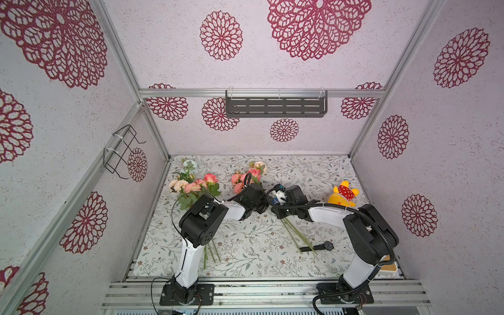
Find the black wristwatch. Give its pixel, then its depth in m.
(328, 245), 0.872 m
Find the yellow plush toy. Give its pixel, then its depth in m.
(343, 195), 0.971 m
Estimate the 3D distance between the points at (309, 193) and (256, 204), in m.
0.360
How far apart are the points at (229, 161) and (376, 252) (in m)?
0.904
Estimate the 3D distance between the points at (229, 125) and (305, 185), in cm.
55.3
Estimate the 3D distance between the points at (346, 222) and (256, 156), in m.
0.796
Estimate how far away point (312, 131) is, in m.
1.155
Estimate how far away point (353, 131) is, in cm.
114.6
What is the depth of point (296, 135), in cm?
117.6
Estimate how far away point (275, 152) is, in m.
1.274
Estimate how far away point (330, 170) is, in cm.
117.0
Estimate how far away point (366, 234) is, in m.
0.488
